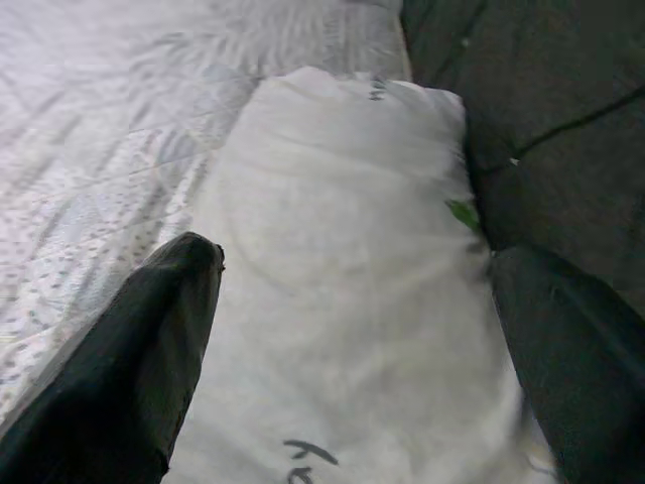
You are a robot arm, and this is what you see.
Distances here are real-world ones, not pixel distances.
measured distance the spot at <6, 137> to the spot at <579, 24>	30in
the spot at <579, 24> depth	13in
depth of the spot at <6, 137>	25in
